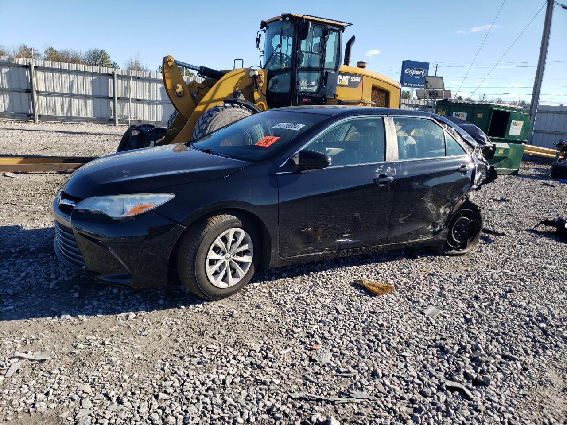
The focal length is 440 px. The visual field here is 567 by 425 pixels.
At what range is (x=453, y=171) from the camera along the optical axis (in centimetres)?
495

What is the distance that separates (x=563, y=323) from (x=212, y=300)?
117 inches

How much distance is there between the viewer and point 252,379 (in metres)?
2.75

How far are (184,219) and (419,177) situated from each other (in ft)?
8.33

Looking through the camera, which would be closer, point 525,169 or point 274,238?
point 274,238

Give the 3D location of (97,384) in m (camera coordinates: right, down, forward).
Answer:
(-1.10, 1.02, 2.61)

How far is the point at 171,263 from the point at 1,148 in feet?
34.3

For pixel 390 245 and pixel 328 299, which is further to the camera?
pixel 390 245

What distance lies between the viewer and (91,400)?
2475 millimetres

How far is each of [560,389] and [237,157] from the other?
304cm

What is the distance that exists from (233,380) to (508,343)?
212 cm

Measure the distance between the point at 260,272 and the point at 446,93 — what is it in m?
18.5

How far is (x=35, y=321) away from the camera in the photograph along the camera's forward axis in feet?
10.7

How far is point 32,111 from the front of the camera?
19719mm

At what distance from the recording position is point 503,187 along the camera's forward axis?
35.2ft

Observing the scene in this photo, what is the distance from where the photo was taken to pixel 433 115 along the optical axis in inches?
205

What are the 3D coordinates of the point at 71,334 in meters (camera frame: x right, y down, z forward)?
(-1.50, 0.86, 3.13)

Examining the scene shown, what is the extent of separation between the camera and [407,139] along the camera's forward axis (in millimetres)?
4758

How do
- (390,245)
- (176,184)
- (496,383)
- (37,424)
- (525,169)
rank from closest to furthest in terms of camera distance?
(37,424) < (496,383) < (176,184) < (390,245) < (525,169)

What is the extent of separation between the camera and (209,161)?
157 inches

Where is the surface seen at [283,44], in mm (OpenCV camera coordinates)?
(-5, -3493, 9180)

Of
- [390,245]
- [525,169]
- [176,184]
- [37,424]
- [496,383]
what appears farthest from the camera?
[525,169]
